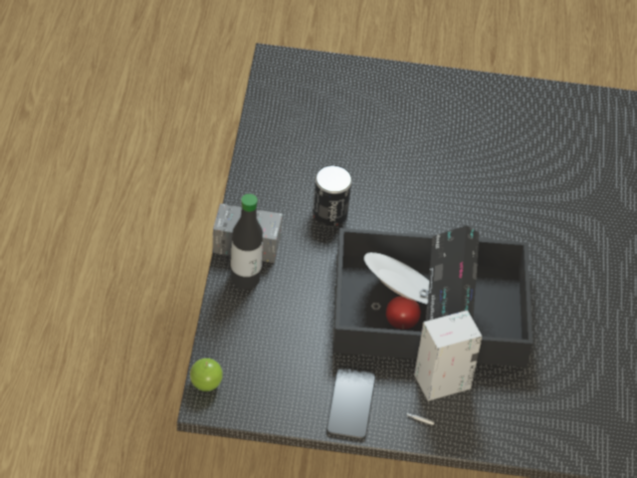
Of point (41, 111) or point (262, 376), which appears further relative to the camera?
point (41, 111)

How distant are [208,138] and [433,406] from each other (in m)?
1.884

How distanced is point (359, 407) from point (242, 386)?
0.747ft

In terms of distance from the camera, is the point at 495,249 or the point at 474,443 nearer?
the point at 474,443

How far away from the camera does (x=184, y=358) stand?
14.609 ft

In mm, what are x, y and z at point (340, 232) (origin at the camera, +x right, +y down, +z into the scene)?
(45, -13, 3466)

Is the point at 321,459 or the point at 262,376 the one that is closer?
the point at 262,376

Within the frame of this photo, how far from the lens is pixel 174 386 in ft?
14.401

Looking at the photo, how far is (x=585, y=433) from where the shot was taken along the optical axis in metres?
3.267

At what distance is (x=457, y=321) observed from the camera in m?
3.218

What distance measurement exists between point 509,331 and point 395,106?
26.10 inches

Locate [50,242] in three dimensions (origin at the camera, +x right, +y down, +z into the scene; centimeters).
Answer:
(-72.8, 0.9, 468.5)

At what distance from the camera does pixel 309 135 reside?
3749 mm

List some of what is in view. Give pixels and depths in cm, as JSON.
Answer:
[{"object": "box", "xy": [453, 273], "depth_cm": 332.5}, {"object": "phone", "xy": [350, 403], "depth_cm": 326.8}]

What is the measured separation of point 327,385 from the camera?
330.2 cm

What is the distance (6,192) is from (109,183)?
11.30 inches

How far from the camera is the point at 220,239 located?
3.473 metres

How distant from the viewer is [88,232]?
471.7 centimetres
